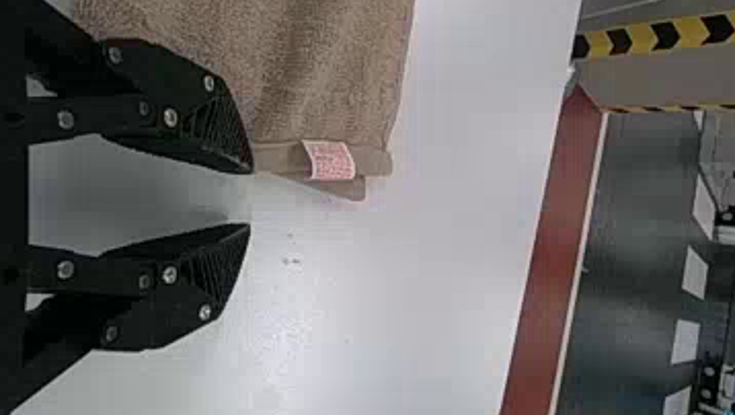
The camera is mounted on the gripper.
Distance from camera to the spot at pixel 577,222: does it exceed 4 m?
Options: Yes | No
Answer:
No
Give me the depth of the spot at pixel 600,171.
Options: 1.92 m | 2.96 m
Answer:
2.96 m
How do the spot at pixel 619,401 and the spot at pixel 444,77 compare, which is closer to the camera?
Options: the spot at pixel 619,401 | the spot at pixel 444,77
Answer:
the spot at pixel 444,77
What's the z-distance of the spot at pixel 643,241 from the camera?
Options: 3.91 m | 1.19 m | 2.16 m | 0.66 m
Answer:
3.91 m
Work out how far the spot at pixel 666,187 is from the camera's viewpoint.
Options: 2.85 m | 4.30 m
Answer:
4.30 m
